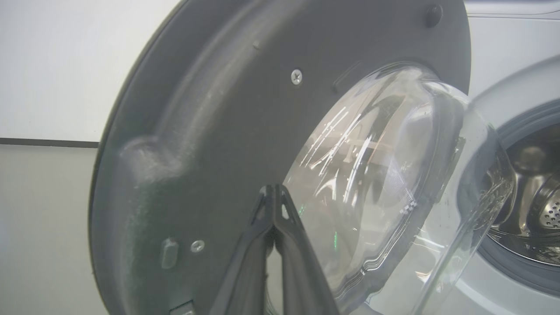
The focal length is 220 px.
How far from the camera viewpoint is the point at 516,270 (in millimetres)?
363

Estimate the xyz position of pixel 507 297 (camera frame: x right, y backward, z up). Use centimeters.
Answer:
(42.4, -37.4, -27.1)

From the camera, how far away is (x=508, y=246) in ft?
1.212

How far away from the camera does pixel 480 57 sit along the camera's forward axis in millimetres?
311

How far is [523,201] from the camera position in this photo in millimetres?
352

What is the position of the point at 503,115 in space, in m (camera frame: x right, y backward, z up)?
(0.341, -0.318, 0.055)

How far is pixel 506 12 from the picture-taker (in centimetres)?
28.6

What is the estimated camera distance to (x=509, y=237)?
1.207ft

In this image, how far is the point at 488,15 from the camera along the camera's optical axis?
29.8 centimetres

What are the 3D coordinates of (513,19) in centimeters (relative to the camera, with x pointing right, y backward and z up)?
(32.8, -28.3, 18.7)

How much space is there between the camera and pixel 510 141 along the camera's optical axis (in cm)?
32.3

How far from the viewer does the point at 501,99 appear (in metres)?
0.312
